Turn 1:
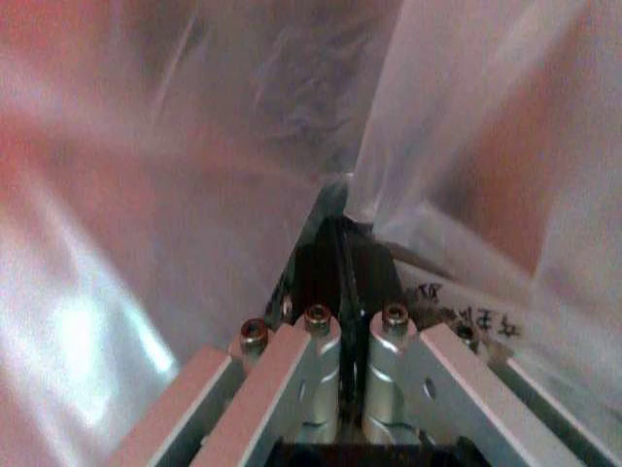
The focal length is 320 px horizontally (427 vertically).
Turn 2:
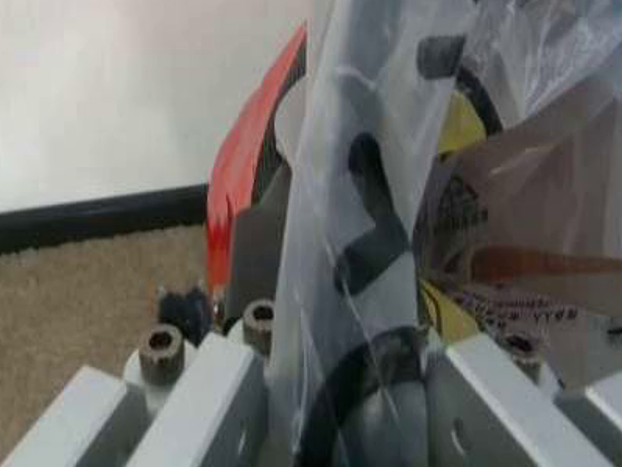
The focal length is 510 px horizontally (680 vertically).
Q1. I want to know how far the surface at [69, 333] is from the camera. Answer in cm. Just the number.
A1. 49

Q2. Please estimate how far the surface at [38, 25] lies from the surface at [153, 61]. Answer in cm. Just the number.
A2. 9

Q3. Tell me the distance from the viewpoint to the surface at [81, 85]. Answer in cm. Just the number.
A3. 38

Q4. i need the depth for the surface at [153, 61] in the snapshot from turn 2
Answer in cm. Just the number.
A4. 39

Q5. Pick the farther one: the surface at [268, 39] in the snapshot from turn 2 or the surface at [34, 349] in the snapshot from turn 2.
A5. surface at [34, 349] in the snapshot from turn 2

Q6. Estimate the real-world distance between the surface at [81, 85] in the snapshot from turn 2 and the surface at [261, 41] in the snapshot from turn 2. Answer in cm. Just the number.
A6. 15

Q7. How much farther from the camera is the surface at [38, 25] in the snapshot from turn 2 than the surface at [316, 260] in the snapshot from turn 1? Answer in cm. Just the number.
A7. 21

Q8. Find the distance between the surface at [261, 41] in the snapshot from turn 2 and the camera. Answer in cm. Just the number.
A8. 41

